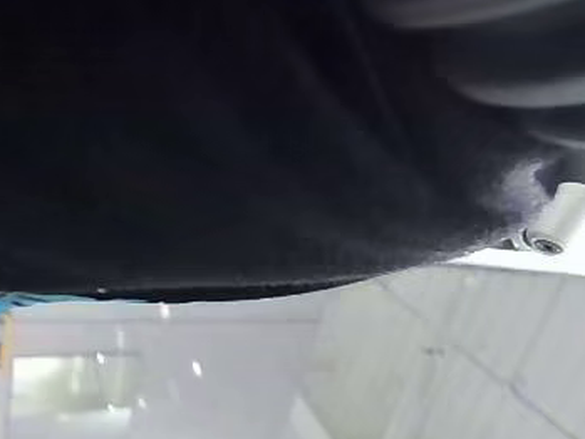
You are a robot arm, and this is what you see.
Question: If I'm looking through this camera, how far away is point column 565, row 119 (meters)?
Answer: About 0.077 meters

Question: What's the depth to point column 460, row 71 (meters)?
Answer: About 0.073 meters

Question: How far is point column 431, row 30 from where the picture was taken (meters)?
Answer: About 0.069 meters

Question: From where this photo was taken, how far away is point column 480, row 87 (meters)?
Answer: About 0.072 meters

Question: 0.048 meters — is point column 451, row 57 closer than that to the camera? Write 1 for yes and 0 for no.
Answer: 0

